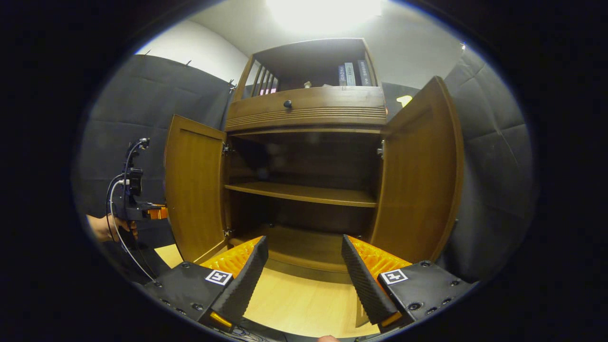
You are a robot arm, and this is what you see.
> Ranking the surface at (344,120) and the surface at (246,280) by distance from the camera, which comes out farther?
the surface at (344,120)
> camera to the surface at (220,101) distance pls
~42.9 in
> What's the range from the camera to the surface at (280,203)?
~31.9 in
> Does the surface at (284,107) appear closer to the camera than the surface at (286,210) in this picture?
yes
